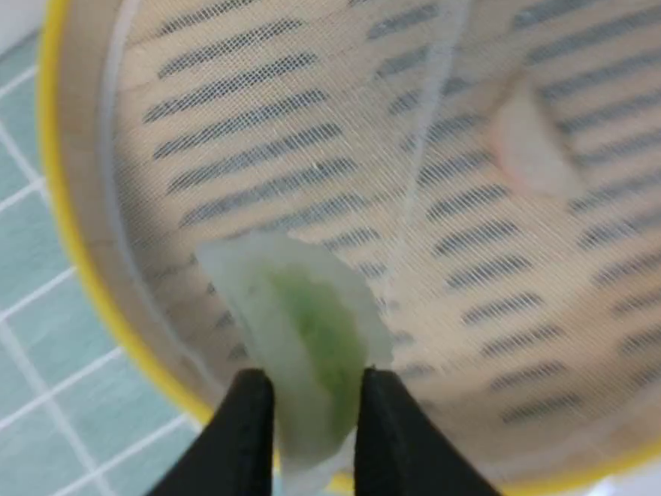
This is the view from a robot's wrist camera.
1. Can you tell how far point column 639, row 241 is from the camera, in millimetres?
About 248 mm.
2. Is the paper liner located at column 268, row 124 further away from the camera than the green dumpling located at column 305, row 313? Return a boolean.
True
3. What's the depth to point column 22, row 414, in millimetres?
About 289 mm.
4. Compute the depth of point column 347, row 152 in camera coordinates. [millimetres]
About 247 mm.
